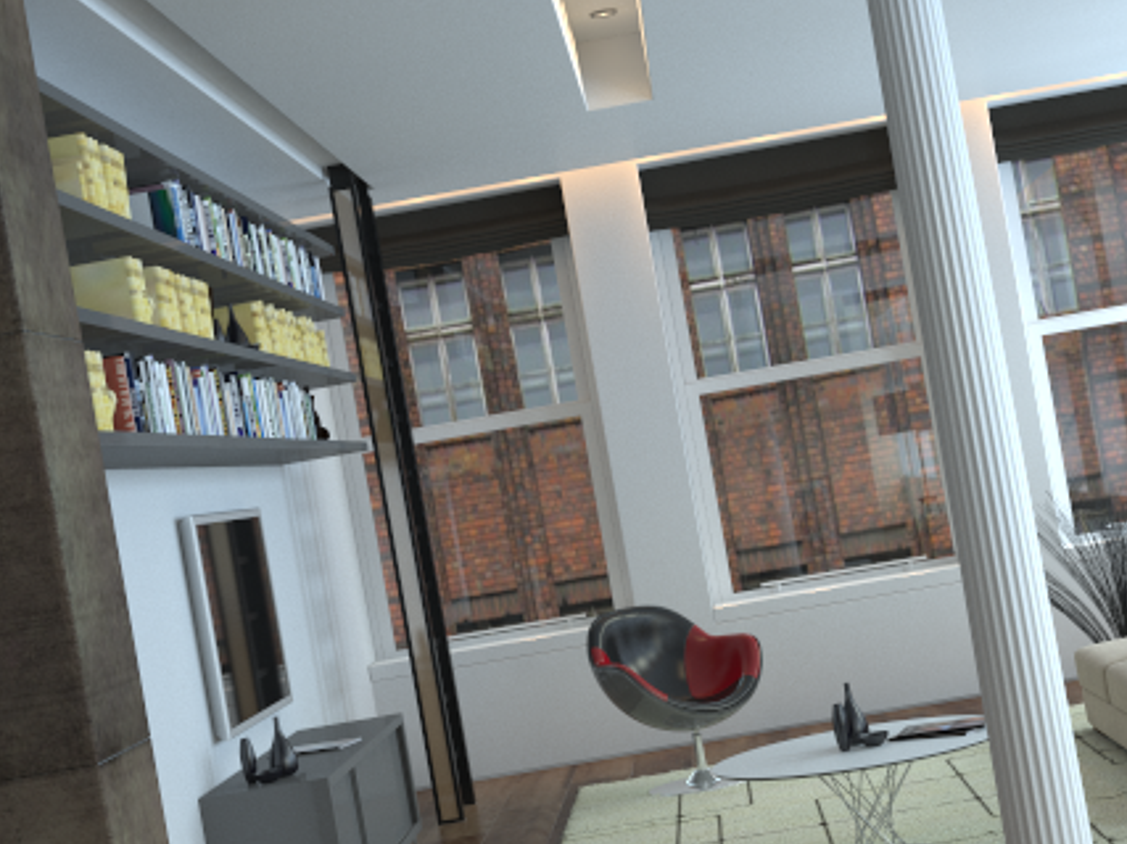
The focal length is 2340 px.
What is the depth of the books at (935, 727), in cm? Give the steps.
Endpoints: (887, 739), (980, 729)
Actual size ≈ 31.6 cm
Apparent size = √((980 − 887)² + (739 − 729)²) = 94 px
Depth = focal length × actual size / apparent size = 2340 × 31.6 / 94 = 786.6 cm
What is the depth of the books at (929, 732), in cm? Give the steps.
Endpoints: (886, 738), (981, 729)
Actual size ≈ 32.0 cm
Apparent size = √((981 − 886)² + (738 − 729)²) = 95 px
Depth = focal length × actual size / apparent size = 2340 × 32.0 / 95 = 788.2 cm
